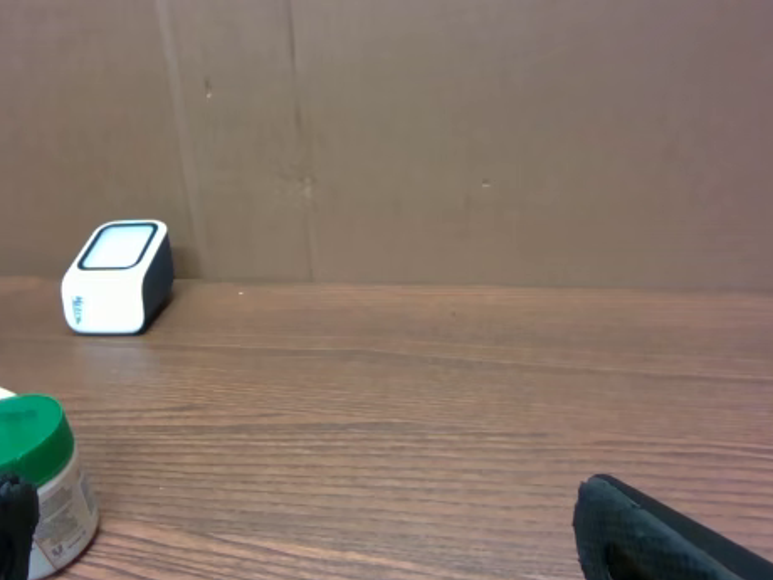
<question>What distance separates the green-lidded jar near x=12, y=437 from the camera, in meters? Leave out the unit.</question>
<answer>0.285</answer>
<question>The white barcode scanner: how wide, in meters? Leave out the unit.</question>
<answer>0.111</answer>
